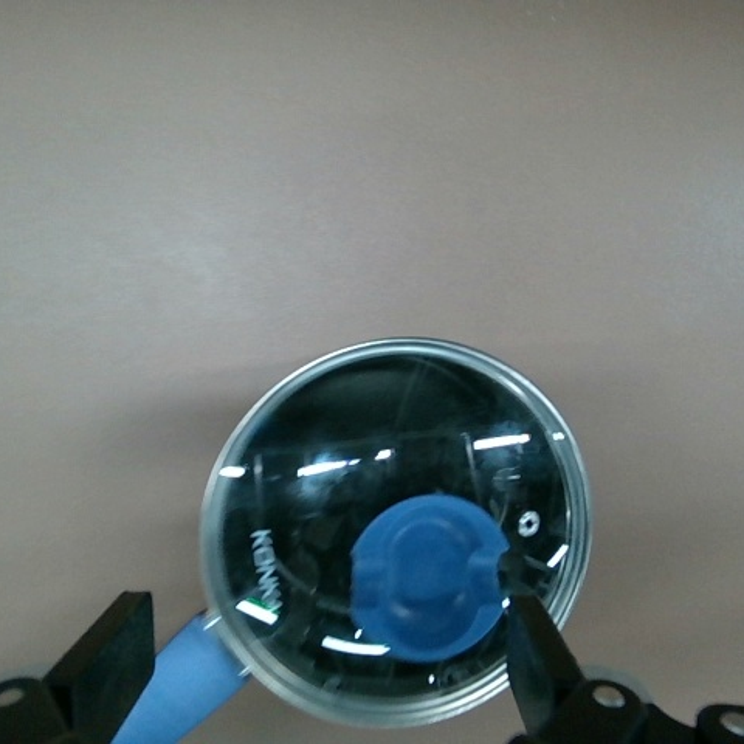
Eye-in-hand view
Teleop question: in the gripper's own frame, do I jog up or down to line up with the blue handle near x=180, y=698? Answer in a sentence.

For pointing at the blue handle near x=180, y=698, the required vertical shift in the end effector's frame is down.

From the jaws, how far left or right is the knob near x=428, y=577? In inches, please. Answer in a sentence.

The left-right offset of the knob near x=428, y=577 with respect to the end effector is 1.2 inches right.

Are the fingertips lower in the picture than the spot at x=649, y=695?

No.

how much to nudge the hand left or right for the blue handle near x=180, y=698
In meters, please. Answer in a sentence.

To be in line with the blue handle near x=180, y=698, the fingertips should slide 0.071 meters left.

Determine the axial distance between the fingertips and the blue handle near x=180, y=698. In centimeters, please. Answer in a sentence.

Along the gripper's pointing direction, the blue handle near x=180, y=698 lies ahead of the fingertips by 8.4 centimeters.

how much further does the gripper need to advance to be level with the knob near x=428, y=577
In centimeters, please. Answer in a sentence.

The remaining forward travel before the fingers are even with the knob near x=428, y=577 is 4.4 centimeters.

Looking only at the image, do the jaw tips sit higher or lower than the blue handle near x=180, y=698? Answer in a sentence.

In the image, the jaw tips appear higher than the blue handle near x=180, y=698.

